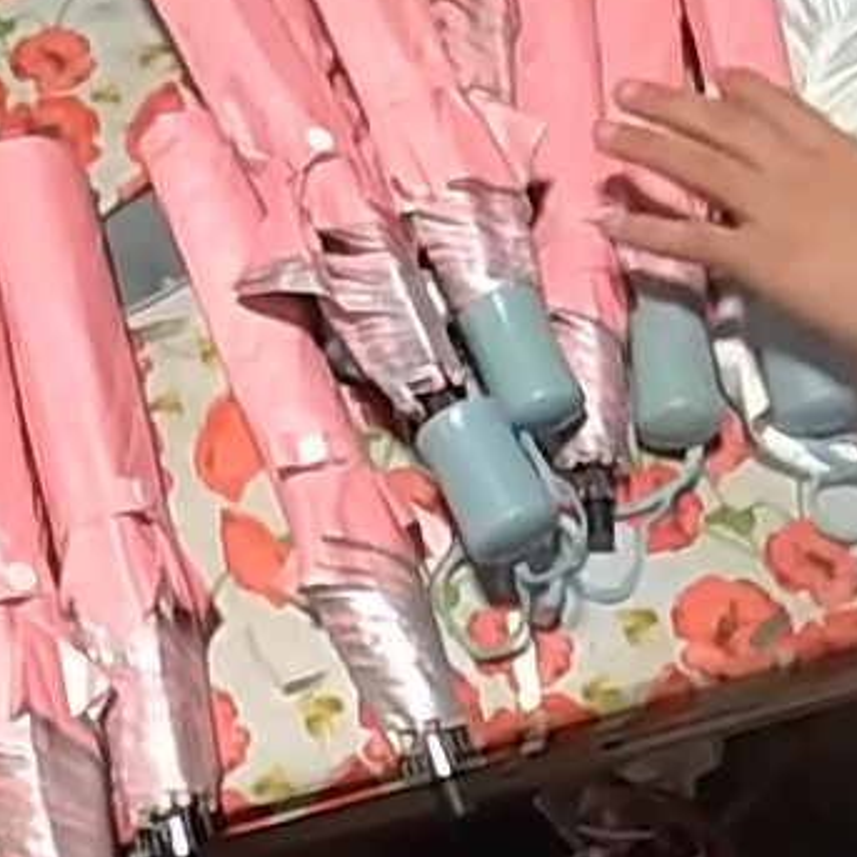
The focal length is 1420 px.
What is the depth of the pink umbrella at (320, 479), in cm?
58.8
